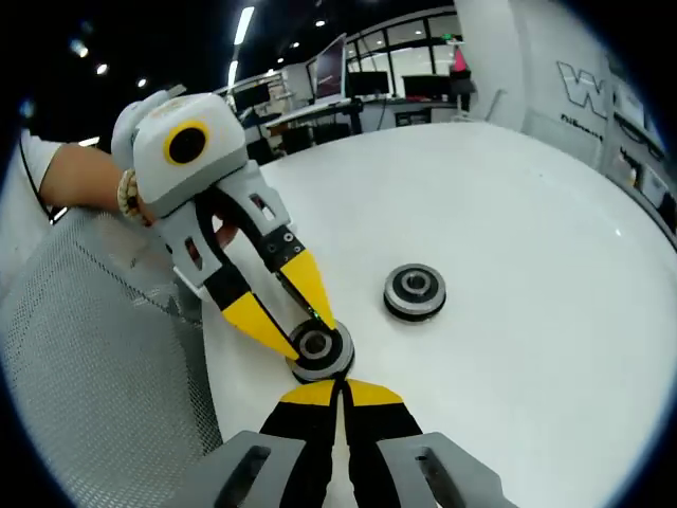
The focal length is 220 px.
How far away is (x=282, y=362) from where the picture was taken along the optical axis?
13.9 centimetres

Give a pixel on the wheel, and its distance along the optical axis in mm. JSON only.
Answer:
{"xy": [322, 347], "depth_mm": 124}

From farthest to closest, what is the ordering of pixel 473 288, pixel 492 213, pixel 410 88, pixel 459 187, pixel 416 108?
pixel 410 88
pixel 416 108
pixel 459 187
pixel 492 213
pixel 473 288

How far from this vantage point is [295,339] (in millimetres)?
129

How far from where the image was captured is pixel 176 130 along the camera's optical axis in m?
0.066

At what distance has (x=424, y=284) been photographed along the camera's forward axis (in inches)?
5.48

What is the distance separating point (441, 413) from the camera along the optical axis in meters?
0.097

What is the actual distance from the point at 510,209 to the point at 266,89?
12.403ft

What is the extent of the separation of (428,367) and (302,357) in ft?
0.249

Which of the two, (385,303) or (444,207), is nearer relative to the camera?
(385,303)

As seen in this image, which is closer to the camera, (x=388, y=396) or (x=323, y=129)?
(x=388, y=396)

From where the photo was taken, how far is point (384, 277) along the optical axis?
0.577ft

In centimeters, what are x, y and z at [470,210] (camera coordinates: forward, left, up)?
(22.3, -15.1, 7.0)

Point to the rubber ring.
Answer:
(327, 370)

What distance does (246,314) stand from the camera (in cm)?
11.1

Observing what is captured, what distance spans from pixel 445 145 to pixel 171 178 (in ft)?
1.731

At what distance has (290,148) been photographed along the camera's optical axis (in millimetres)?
3208

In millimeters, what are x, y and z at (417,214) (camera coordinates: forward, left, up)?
(231, -84, 61)

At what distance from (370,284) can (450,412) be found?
0.363ft
